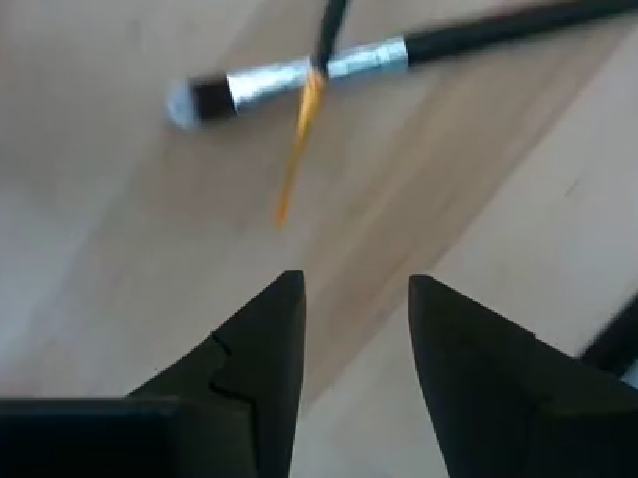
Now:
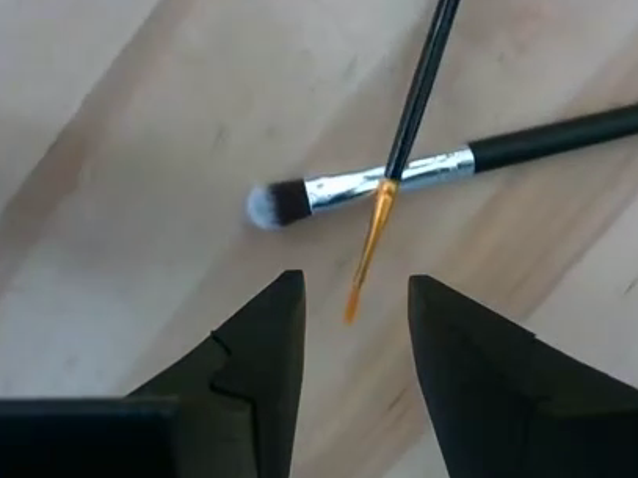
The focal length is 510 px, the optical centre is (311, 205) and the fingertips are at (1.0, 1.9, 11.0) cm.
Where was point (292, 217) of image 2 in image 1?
[215, 118]
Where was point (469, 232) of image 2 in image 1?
[404, 134]
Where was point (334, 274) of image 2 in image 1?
[264, 174]
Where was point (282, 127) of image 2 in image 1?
[201, 19]
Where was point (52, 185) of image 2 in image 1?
out of view
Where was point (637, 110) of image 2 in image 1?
out of view
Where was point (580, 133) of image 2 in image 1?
[521, 25]
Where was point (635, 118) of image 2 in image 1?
[579, 8]
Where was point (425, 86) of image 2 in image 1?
out of view
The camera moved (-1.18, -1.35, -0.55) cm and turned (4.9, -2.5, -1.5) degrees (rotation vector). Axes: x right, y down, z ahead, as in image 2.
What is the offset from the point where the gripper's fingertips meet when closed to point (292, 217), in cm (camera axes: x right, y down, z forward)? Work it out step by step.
In image 1: (215, 118)
Lens distortion: small
Corrected for the turn = (215, 118) rotated by (-4.9, 2.5, 1.5) degrees = (240, 161)
Parallax in y = 161 - 217 = -56 px
Pixels from centre = 161 - 205 = -44 px
Depth = (focal length * move down - pixels from centre * move ahead) / parallax = (510 * (-1.35) - (-44) * (-0.55)) / (-56) = (-688.5 - 24.2) / (-56) = -712.7 / (-56) = 12.7 cm
Right of the camera = (x - centre x) * depth / focal length = (292 - 311) * 12.7 / 510 = -0.5 cm
Down from the camera = (y - centre y) * depth / focal length = (217 - 205) * 12.7 / 510 = 0.3 cm
From the fingertips = (right, down, depth) - fingertips = (-0.5, 0.3, 12.7) - (1.0, 1.9, 11.0) = (-1.5, -1.6, 1.7) cm
Between the fingers? no
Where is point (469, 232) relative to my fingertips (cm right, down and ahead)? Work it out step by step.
In image 1: (404, 134)
Lens distortion: small
Corrected for the turn = (404, 134) rotated by (-4.9, 2.5, 1.5) degrees = (428, 180)
Parallax in y = 180 - 232 = -52 px
Pixels from centre = 180 - 205 = -25 px
Depth = (focal length * move down - pixels from centre * move ahead) / parallax = (510 * (-1.35) - (-25) * (-0.55)) / (-52) = (-688.5 - 13.75) / (-52) = -702.25 / (-52) = 13.5 cm
Right of the camera = (x - centre x) * depth / focal length = (469 - 311) * 13.5 / 510 = 4.2 cm
Down from the camera = (y - centre y) * depth / focal length = (232 - 205) * 13.5 / 510 = 0.7 cm
From the fingertips = (right, down, depth) - fingertips = (4.2, 0.7, 13.5) - (1.0, 1.9, 11.0) = (3.2, -1.2, 2.5) cm
Between the fingers? no
